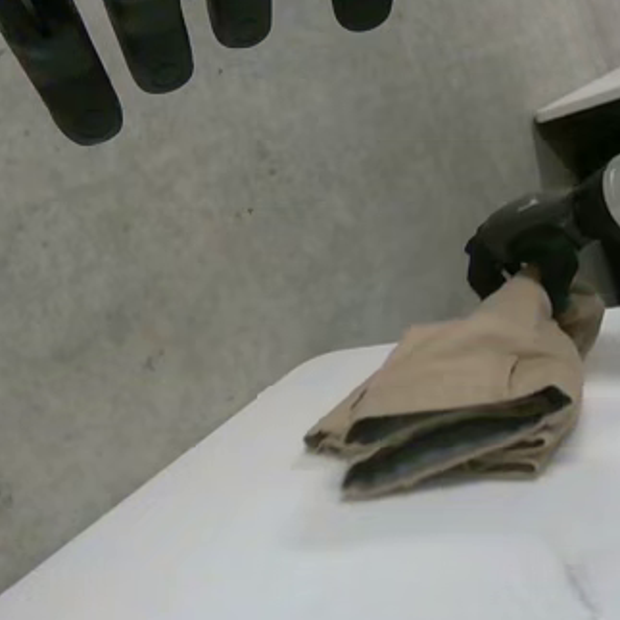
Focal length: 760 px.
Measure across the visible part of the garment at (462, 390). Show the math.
Physical size ≈ 12.9 cm
Edge pixels: (430, 326), (505, 475)
Size in pixels = √((505 − 430)² + (475 − 326)²) = 167 px
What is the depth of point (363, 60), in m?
1.21
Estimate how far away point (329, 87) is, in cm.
112.8
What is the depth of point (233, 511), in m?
0.64
